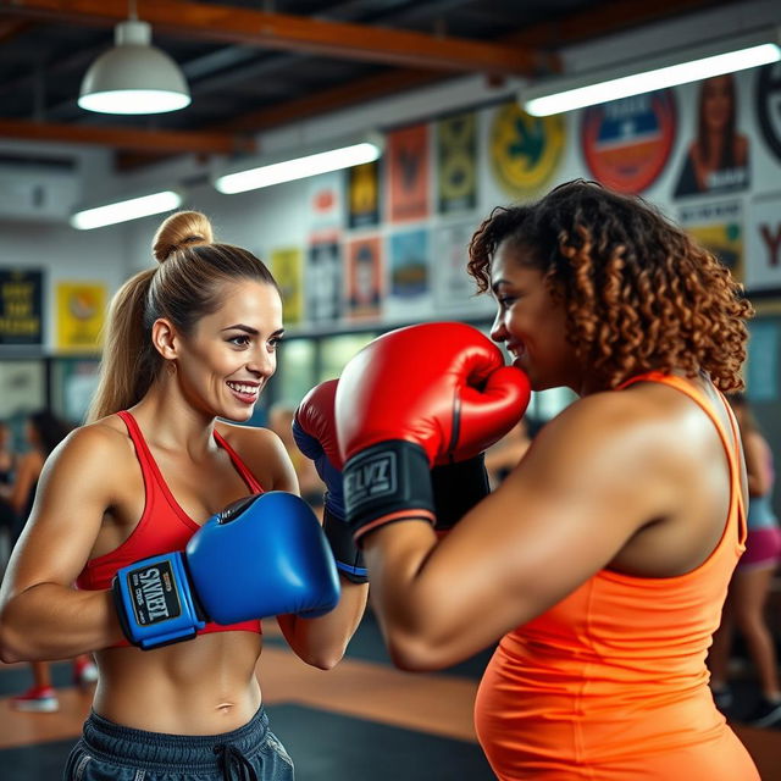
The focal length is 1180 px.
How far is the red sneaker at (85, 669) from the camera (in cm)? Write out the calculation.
Opposite edges: (84, 656), (84, 686)
True span parallel to the image plane ~ 14.1 cm
Apparent span = 686 - 656 = 30 px
Depth = focal length * true span / apparent span = 1180 * 14.1 / 30 = 554.6 cm
